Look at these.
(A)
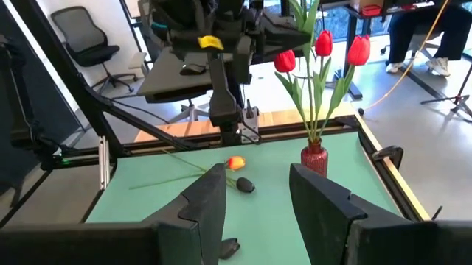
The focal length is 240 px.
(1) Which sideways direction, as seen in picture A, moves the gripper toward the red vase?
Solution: Right.
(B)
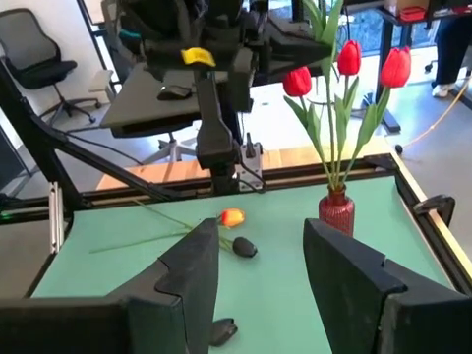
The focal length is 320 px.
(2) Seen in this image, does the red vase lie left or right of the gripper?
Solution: Right.
